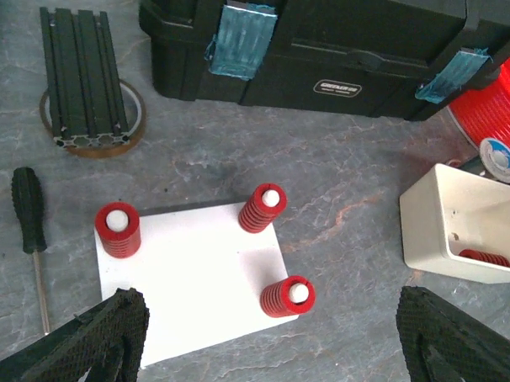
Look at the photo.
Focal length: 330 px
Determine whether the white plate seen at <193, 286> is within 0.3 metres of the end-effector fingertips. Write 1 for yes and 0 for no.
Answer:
1
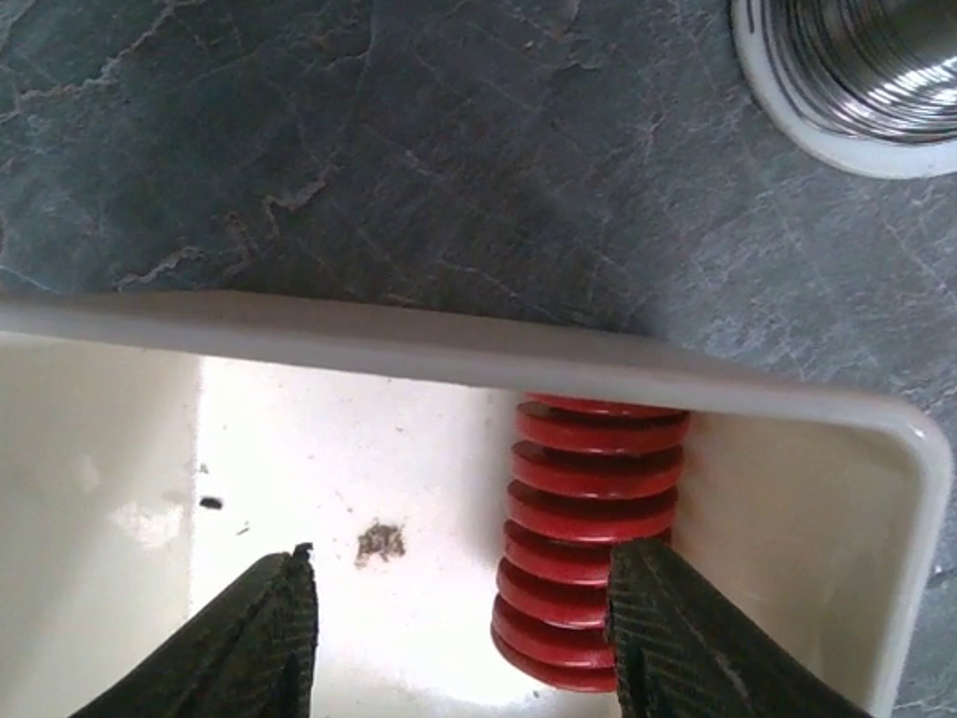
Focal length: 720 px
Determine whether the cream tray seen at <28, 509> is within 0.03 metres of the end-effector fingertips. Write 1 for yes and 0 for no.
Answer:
0
